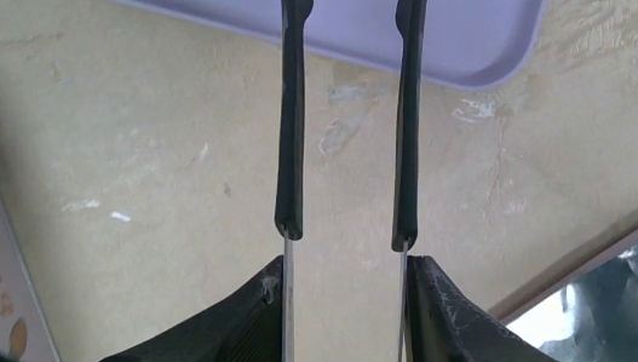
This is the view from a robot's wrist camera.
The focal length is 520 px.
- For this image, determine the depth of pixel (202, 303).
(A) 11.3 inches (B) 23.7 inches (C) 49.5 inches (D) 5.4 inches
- (A) 11.3 inches
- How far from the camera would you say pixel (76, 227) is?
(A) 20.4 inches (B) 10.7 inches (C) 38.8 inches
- (B) 10.7 inches
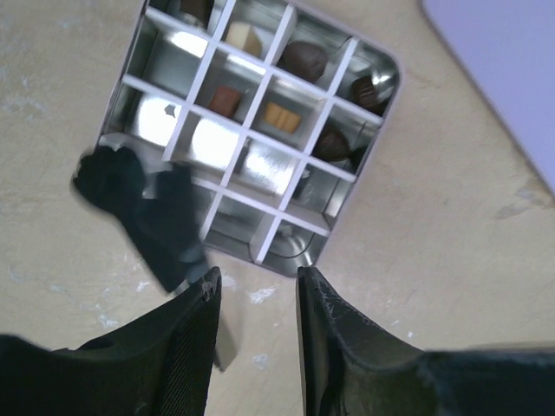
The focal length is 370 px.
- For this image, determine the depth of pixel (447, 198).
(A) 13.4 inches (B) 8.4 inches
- (A) 13.4 inches
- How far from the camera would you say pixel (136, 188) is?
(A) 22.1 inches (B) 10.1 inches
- (B) 10.1 inches
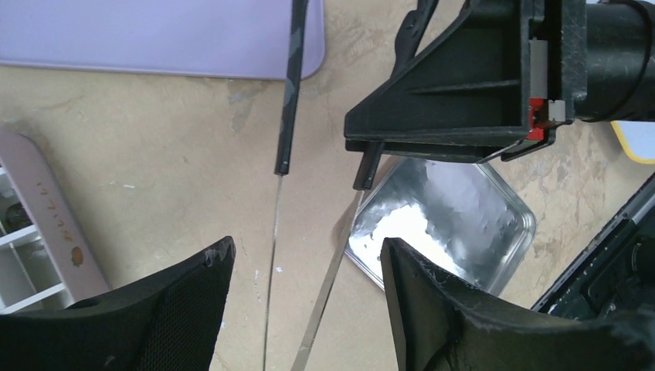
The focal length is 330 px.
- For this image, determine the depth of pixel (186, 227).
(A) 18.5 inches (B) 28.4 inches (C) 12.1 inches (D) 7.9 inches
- (C) 12.1 inches
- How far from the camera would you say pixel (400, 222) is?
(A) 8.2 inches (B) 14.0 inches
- (B) 14.0 inches
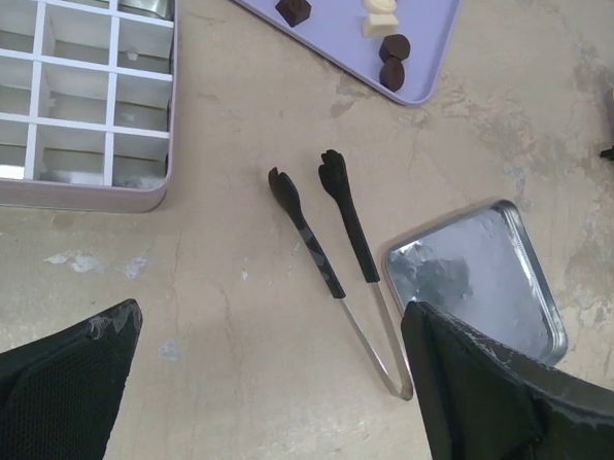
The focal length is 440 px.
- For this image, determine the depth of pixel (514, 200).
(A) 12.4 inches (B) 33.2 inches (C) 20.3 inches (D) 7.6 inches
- (C) 20.3 inches
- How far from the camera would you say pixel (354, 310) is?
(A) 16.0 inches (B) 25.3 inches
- (A) 16.0 inches
